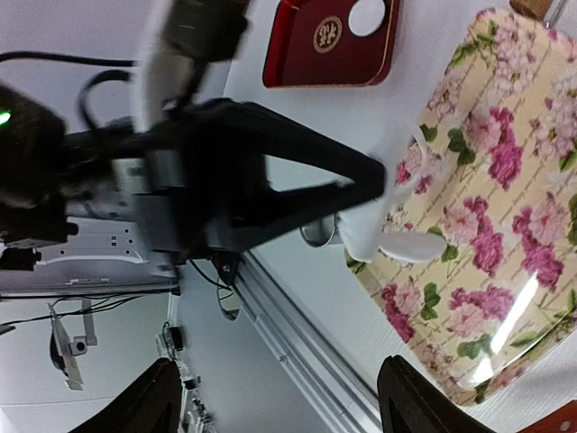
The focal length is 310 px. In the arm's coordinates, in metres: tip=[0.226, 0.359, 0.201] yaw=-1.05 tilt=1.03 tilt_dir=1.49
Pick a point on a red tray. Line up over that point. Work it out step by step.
Red tray: at (303, 58)
Spot straight below the gripper: (485, 284)
Offset right in the picture ≈ -0.227 m
Offset up in the picture ≈ 0.293 m
Picture right, in the arm's axes = (cos(yaw), sin(yaw)) = (cos(-1.05), sin(-1.05)) = (0.498, -0.867)
Picture up, in the arm's axes = (-sin(yaw), cos(yaw)) = (0.867, 0.498)
Move = offset right · picture right + offset up · picture up = -0.227 · (0.498, -0.867) + 0.293 · (0.867, 0.498) = (0.141, 0.343) m
Target = tip + move = (0.226, 0.359) + (0.141, 0.343) = (0.367, 0.702) m
Distance to move = √(0.141² + 0.343²) = 0.371 m
Lined up before the move (within 0.02 m)? 0.371 ≥ 0.02, so no
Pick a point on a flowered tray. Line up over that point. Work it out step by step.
Flowered tray: at (480, 311)
Spot straight below the gripper: (485, 284)
Offset right in the picture ≈ -0.003 m
Offset up in the picture ≈ -0.023 m
Picture right, in the arm's axes = (cos(yaw), sin(yaw)) = (cos(-1.05), sin(-1.05)) = (0.498, -0.867)
Picture up, in the arm's axes = (-sin(yaw), cos(yaw)) = (0.867, 0.498)
Move = offset right · picture right + offset up · picture up = -0.003 · (0.498, -0.867) + (-0.023) · (0.867, 0.498) = (-0.021, -0.009) m
Target = tip + move = (0.226, 0.359) + (-0.021, -0.009) = (0.205, 0.350) m
Distance to move = √((-0.021)² + (-0.009)²) = 0.023 m
Lined up before the move (within 0.02 m)? 0.023 ≥ 0.02, so no
